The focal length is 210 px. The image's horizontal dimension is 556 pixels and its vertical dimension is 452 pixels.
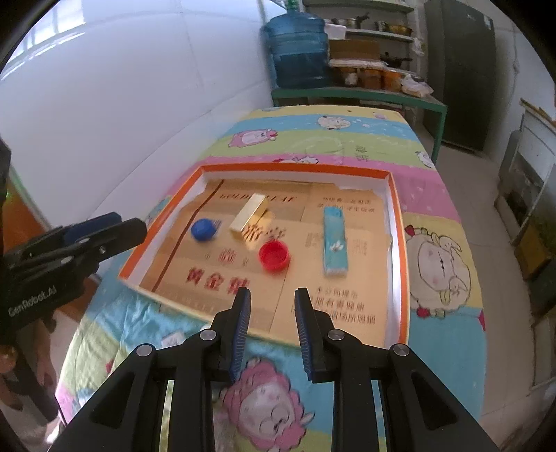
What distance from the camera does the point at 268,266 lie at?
0.212 m

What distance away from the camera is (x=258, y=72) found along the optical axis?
0.668m

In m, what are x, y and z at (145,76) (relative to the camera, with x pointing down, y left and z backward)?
(-0.301, 0.238, -0.259)

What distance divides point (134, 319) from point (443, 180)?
1612 mm

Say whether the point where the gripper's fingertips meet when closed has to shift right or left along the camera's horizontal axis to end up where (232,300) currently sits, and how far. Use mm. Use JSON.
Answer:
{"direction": "left", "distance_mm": 42}

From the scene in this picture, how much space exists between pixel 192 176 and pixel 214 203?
69 mm

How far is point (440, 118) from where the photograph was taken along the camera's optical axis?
0.631 meters

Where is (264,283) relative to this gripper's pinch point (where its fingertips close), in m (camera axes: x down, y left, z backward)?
(0.009, 0.010, -0.081)

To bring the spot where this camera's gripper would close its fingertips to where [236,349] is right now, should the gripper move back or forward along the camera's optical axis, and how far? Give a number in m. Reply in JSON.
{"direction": "back", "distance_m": 0.052}

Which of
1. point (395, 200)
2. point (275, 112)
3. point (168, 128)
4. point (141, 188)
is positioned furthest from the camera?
point (275, 112)

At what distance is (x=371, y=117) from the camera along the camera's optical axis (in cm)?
48.3

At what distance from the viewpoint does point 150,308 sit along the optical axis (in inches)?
8.19

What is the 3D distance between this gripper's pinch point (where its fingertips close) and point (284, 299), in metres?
0.071

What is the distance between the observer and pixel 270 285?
0.208m

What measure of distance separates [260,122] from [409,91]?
2.353ft

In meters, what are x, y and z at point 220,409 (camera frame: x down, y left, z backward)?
(0.145, 0.045, -0.135)

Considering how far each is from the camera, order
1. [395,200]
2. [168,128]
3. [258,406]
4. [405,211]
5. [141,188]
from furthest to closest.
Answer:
[168,128] → [141,188] → [405,211] → [395,200] → [258,406]

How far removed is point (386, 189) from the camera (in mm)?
256

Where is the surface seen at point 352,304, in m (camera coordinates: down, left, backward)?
(0.061, -0.073, -0.182)

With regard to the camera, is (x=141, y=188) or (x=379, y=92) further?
(x=379, y=92)

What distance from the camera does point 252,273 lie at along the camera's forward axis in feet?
0.721

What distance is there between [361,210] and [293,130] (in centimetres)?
30.3

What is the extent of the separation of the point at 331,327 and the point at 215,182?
32.3 cm

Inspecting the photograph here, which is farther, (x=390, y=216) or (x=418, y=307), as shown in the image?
(x=390, y=216)

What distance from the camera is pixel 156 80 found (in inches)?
11.31

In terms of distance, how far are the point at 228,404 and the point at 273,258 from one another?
0.492 ft
